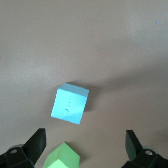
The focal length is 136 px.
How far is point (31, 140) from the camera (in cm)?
12.1
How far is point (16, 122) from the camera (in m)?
0.337
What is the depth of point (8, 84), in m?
0.318
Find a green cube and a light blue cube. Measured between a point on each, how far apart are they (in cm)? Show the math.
Green cube: at (63, 159), depth ~ 30.0 cm
Light blue cube: at (69, 104), depth ~ 26.4 cm
Gap across the image ~ 13.0 cm
Depth gap = 30.0 - 26.4 = 3.6 cm
Distance = sqrt(gap across the image**2 + depth gap**2) = sqrt(13.0**2 + 3.6**2) = 13.5 cm
